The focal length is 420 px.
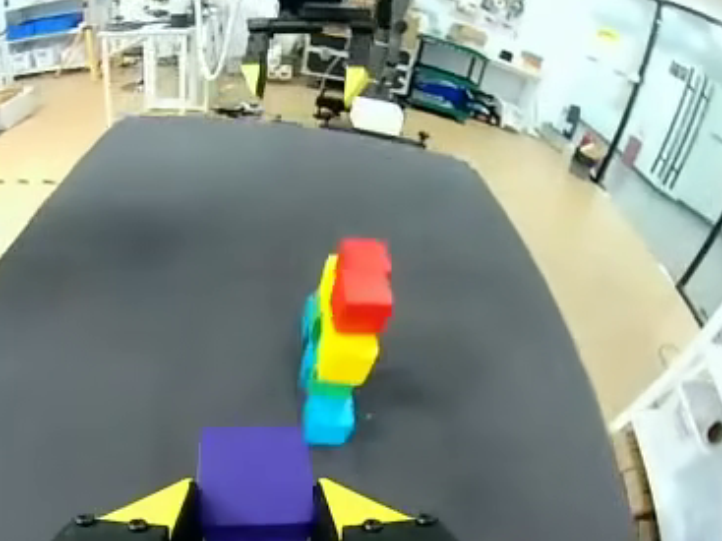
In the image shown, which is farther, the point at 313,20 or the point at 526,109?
the point at 526,109

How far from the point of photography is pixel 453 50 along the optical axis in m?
3.886

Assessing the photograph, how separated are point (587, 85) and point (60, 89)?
18.365 feet

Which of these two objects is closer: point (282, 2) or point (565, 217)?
point (282, 2)

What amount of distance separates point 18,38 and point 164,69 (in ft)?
5.929

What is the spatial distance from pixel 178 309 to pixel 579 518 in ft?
1.370

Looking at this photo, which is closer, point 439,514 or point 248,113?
point 439,514

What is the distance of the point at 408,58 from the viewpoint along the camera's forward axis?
3575mm

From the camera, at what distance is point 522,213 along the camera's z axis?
262.8 cm

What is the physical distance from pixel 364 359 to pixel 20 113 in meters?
3.360

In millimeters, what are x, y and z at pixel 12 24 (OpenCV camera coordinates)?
(-3334, -2871, 2647)

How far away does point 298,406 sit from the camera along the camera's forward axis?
1.006 ft

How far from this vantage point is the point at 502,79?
429.7 cm

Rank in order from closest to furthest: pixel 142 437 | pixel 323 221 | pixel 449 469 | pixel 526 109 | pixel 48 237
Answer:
pixel 142 437 < pixel 449 469 < pixel 48 237 < pixel 323 221 < pixel 526 109

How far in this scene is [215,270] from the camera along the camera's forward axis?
1.303 ft

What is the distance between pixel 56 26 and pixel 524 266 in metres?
4.565

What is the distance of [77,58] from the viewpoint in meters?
3.138

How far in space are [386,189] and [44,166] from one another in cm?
216.3

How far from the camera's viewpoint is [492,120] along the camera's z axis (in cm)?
424.1

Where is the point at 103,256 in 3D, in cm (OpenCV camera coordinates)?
(-26.2, -2.2, 37.1)

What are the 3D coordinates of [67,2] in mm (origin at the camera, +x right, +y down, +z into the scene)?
(-2676, -2942, 2804)

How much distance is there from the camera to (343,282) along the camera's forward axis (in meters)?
0.248

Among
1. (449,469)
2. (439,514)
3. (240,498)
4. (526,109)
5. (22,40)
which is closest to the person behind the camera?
(240,498)
